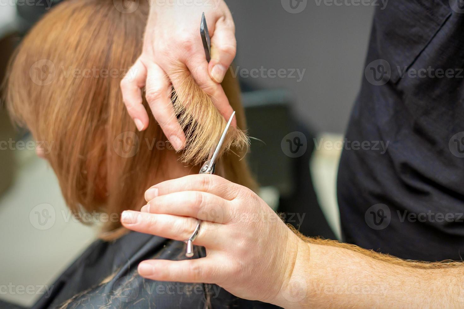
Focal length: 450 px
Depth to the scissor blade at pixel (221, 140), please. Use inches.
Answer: 18.1
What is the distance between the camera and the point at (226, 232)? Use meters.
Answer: 0.397
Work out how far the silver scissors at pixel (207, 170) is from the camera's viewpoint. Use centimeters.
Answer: 45.1
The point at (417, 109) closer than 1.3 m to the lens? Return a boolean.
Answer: True
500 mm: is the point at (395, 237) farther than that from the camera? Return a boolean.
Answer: True
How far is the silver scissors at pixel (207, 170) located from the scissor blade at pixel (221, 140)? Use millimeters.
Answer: 35
